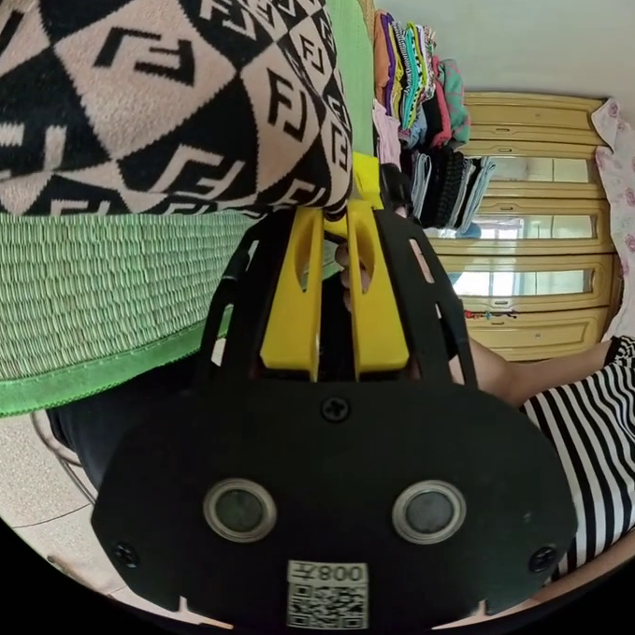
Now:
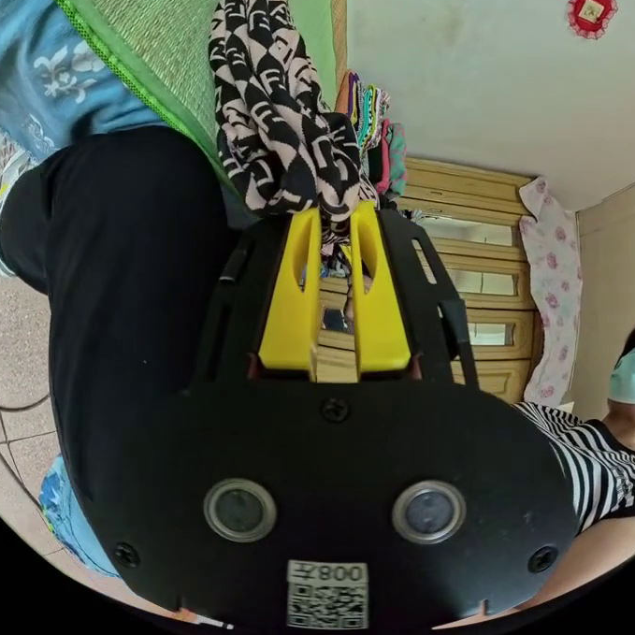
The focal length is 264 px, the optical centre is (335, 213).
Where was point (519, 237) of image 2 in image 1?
[596, 171]
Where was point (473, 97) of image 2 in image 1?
[532, 18]
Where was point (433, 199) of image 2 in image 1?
[500, 138]
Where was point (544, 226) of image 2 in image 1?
[621, 157]
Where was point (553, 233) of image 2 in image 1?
[629, 164]
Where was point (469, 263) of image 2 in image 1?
[540, 206]
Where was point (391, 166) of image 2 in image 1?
[450, 113]
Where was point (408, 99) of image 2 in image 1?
[455, 30]
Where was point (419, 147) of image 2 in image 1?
[476, 79]
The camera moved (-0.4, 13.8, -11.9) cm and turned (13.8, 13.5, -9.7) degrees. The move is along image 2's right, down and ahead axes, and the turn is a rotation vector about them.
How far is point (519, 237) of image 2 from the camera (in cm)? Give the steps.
In image 1: (596, 171)
Lens distortion: too large to triangulate
Estimated depth ~ 158.2 cm
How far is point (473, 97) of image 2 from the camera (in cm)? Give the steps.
In image 1: (532, 18)
Lens distortion: too large to triangulate
Estimated depth ~ 117.9 cm
